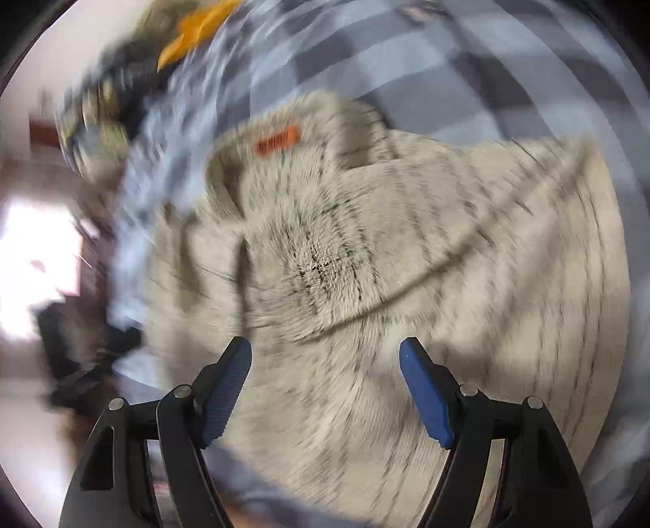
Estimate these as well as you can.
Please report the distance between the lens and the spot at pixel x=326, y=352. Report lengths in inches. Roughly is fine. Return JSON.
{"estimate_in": 8}

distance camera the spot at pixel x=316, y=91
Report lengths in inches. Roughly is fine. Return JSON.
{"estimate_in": 9}

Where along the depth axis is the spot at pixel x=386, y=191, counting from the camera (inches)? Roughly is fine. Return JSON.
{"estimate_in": 7}

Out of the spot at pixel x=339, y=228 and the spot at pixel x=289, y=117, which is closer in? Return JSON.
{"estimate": "spot at pixel x=339, y=228"}

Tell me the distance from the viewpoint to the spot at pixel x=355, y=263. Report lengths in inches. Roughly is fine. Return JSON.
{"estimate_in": 7}

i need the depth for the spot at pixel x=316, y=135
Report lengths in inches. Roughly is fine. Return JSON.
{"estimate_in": 8}

